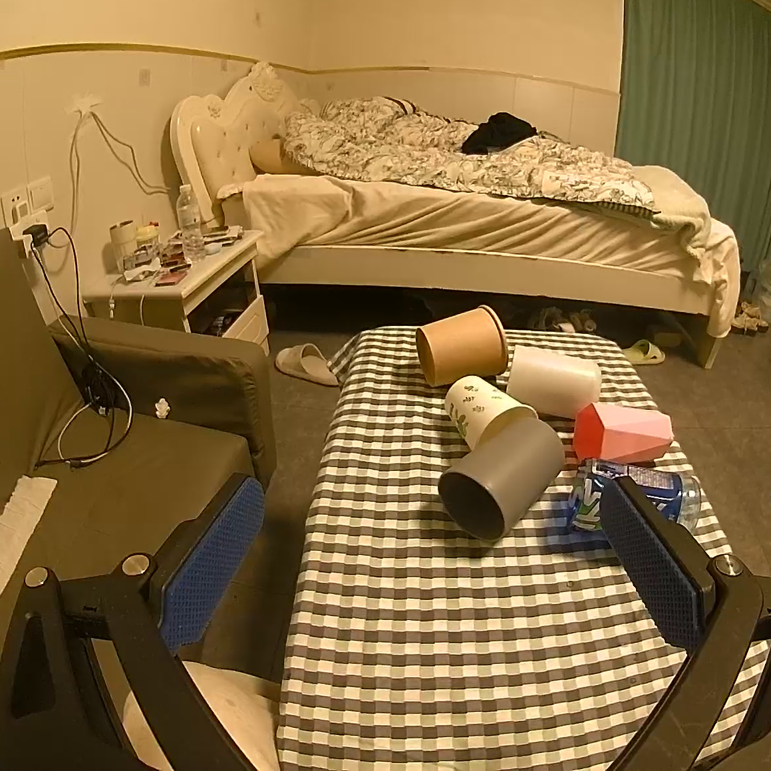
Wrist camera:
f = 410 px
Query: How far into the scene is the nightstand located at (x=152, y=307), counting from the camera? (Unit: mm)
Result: That's 821 millimetres.
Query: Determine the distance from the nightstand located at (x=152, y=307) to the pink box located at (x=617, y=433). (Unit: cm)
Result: roughly 99 centimetres
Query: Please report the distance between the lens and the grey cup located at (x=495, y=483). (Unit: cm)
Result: It's 29 centimetres away.
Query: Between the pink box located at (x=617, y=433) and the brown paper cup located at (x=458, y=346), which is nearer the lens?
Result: the pink box
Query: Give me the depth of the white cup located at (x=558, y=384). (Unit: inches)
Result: 17 inches.
